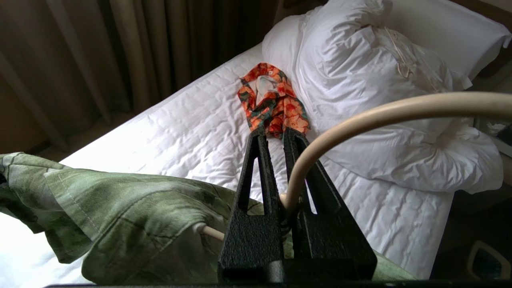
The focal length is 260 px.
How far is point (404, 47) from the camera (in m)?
1.01
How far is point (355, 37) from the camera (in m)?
0.94
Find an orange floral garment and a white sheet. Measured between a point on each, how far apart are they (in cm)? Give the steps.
Orange floral garment: at (278, 113), depth ≈ 102.5 cm
White sheet: at (182, 140), depth ≈ 99.1 cm
Offset in the image plane ≈ 38.8 cm
Depth offset = 102.5 − 99.1 = 3.4 cm
Straight-line distance = √(offset in the image plane² + depth offset²) = √(38.8² + 3.4²) = 38.9 cm
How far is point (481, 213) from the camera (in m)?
1.53
